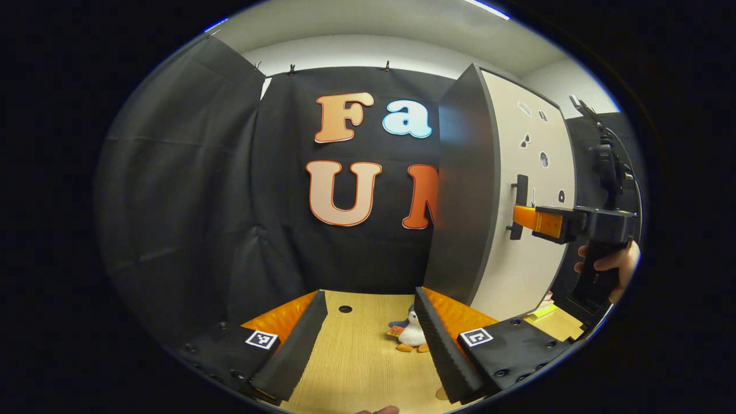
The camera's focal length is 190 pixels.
Which is farther out, the cabinet at [467, 195] or the handle at [519, 198]?
The cabinet

Depth estimate for the small plush penguin at [413, 333], please.
Approx. 17 inches

Point [386, 114] is how far from the camera?
Approx. 32 inches

What's the depth of point [415, 136] in this frame?
Approx. 32 inches

Do you think point [260, 205] or point [467, 188] is closer to the camera?
Point [467, 188]

Could you estimate how far point [525, 205] is from the camera?
Approx. 11 inches

Find the depth of point [521, 177].
Approx. 11 inches

